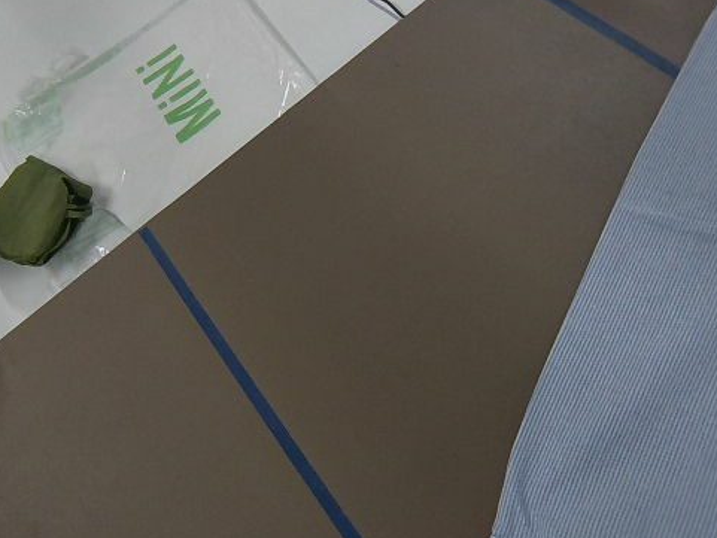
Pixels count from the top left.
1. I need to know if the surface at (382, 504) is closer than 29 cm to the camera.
no
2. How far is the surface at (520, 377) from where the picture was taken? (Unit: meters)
roughly 0.464 m
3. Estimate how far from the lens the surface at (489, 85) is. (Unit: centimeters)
roughly 58.1 cm
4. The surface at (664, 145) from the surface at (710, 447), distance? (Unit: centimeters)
roughly 22.1 cm
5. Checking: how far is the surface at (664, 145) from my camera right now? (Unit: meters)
roughly 0.511 m
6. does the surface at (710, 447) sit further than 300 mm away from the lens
yes
